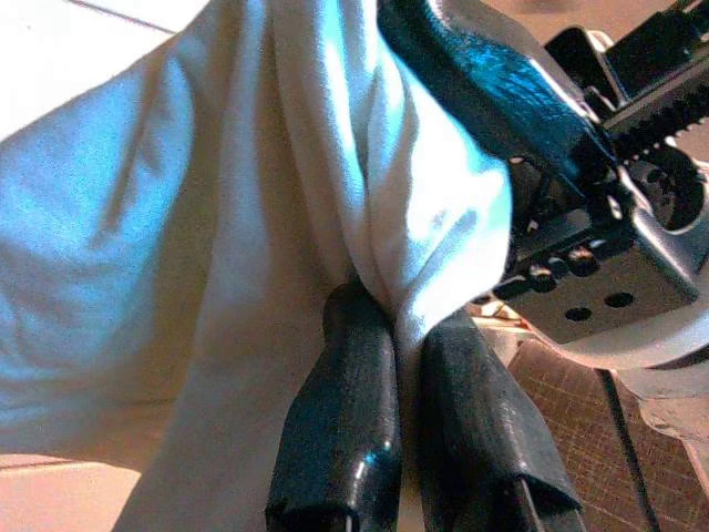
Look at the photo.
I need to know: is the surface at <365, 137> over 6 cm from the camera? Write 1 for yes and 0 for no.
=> 1
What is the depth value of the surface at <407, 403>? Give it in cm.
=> 7.3 cm
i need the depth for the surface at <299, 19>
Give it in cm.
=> 7.7 cm
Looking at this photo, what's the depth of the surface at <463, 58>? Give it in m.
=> 0.079 m
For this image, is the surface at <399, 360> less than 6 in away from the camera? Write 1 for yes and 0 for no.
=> 1
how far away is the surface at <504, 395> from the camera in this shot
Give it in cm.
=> 6.2 cm
